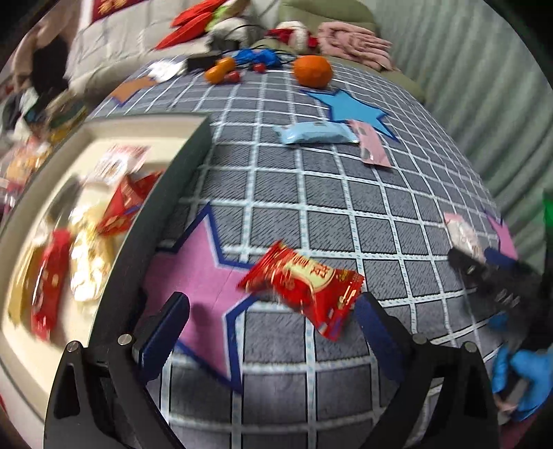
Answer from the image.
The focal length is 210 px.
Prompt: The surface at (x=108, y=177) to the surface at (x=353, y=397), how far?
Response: About 24.2 centimetres

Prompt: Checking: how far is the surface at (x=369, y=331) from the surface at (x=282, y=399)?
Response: About 6.3 centimetres

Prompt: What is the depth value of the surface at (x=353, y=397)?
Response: About 9.5 centimetres

